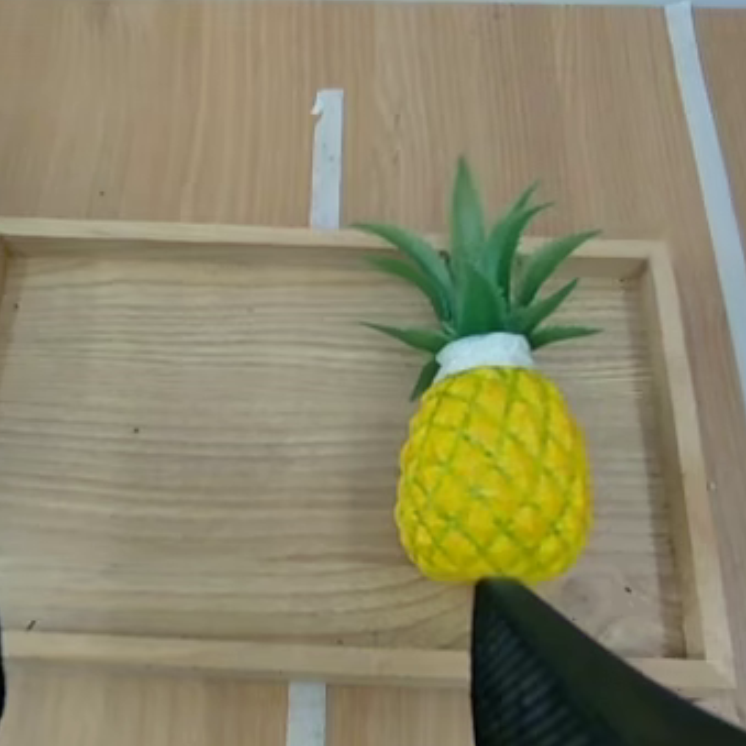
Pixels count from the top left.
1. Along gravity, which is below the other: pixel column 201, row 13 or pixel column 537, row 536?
pixel column 201, row 13
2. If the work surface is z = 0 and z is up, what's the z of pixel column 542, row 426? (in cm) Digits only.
6.4
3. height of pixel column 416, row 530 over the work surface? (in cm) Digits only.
4.8
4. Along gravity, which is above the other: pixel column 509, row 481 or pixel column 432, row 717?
pixel column 509, row 481
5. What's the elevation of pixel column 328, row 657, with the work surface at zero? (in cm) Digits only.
2.2
